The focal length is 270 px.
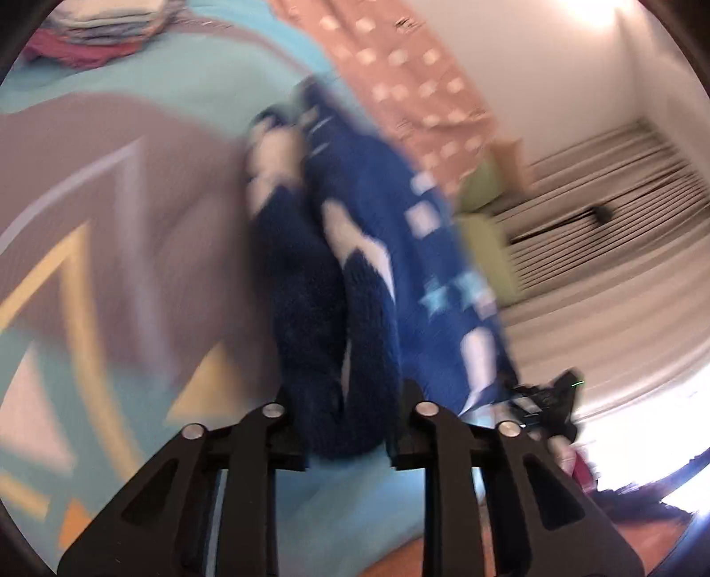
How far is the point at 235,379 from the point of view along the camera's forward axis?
0.111 metres

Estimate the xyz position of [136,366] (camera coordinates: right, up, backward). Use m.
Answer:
(-0.082, -0.029, -0.076)

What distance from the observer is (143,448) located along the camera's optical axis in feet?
0.215

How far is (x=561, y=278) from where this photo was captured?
1.112 metres

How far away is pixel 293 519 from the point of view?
0.095 metres

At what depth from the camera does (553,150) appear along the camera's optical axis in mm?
1289

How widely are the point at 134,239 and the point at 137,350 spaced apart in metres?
0.047

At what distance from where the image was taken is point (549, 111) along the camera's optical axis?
1.061m

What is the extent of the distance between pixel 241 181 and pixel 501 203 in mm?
1779

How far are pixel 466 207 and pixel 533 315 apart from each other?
0.718 meters

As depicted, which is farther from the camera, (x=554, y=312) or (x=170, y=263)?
(x=554, y=312)

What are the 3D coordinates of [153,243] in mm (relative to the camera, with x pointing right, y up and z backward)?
(-88, 20, -96)

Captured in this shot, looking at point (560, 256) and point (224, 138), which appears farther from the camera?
point (560, 256)

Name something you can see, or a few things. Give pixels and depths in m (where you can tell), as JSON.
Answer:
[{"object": "pink dotted cloth", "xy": [399, 75], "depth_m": 0.848}, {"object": "bedspread", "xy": [111, 222]}, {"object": "curtain", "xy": [598, 213]}, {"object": "dark blue fleece garment", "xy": [355, 275]}]

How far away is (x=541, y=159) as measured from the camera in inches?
54.04

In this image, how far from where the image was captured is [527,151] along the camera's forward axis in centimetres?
132.8

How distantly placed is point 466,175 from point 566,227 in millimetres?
667

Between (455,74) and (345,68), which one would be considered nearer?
(345,68)
